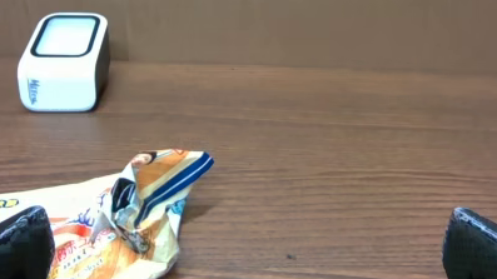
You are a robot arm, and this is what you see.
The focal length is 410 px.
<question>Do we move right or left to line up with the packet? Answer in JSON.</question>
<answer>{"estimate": "left"}</answer>
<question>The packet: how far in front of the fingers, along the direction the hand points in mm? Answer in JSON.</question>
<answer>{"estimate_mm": 140}</answer>
